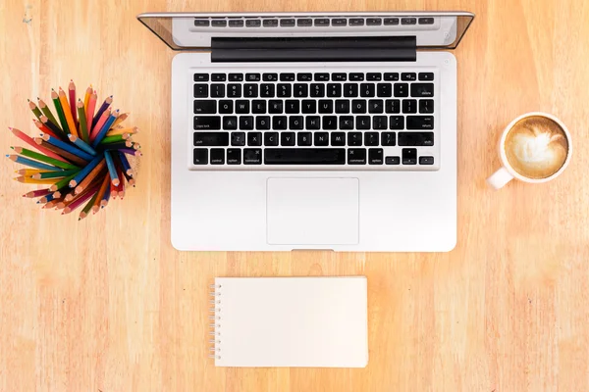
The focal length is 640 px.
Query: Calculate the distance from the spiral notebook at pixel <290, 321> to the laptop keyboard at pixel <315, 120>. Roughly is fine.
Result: 9 inches.
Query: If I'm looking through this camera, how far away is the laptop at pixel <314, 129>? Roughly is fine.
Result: 29 inches.
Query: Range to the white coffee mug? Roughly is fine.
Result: 28 inches.
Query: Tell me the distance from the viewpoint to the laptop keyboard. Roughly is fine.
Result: 29 inches.
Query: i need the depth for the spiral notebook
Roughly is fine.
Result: 29 inches.
